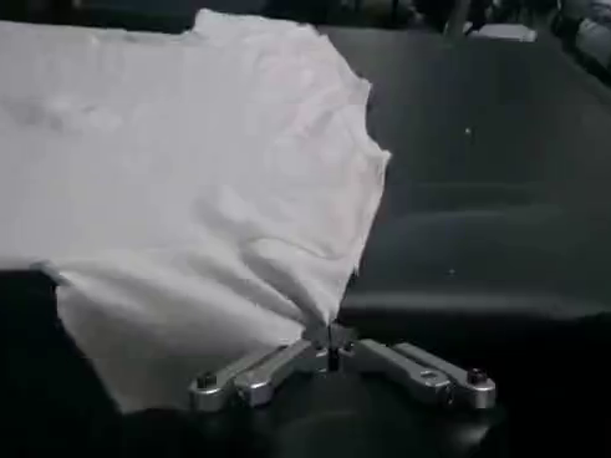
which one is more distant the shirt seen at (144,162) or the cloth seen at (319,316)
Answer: The shirt
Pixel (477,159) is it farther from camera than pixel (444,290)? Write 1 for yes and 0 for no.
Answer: 1
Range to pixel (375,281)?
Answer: Approx. 28.5 centimetres
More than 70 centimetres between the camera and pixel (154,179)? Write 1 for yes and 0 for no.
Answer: 0
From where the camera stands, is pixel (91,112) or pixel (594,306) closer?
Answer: Pixel (594,306)
